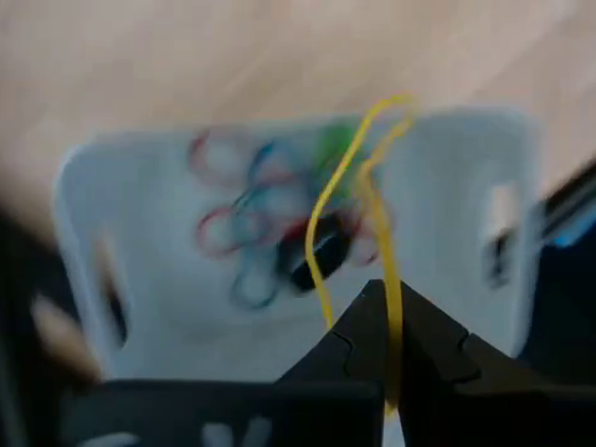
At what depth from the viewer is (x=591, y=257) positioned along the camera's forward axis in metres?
0.278

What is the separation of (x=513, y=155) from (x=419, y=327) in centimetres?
13.6

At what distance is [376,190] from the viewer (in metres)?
0.247

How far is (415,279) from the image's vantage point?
0.881 ft

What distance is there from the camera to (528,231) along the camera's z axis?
0.182 m

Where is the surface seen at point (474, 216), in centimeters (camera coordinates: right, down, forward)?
(10.0, -0.4, 21.8)

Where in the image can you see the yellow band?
[356,186]

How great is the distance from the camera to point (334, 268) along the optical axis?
24.5 cm

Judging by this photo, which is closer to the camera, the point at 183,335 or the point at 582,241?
the point at 183,335

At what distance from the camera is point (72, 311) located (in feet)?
0.780

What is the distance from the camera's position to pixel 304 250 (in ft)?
0.800

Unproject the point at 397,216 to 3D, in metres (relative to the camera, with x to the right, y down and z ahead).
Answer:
(0.064, -0.004, 0.254)

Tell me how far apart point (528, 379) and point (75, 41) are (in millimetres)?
239

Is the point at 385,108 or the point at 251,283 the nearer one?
the point at 385,108

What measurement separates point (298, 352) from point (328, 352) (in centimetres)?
17.6

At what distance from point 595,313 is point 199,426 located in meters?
0.359

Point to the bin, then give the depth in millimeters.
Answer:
[468, 186], 221 millimeters

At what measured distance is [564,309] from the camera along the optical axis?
0.290m

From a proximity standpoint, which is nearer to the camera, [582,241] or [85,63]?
[85,63]
